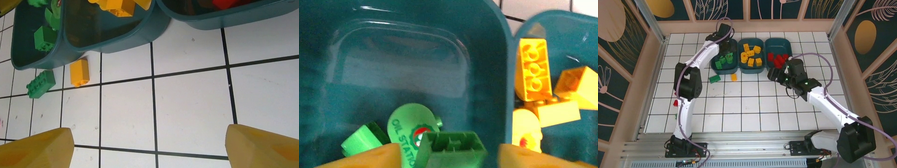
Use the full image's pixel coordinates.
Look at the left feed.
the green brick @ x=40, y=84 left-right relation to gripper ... left
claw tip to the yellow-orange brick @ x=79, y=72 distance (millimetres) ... 269
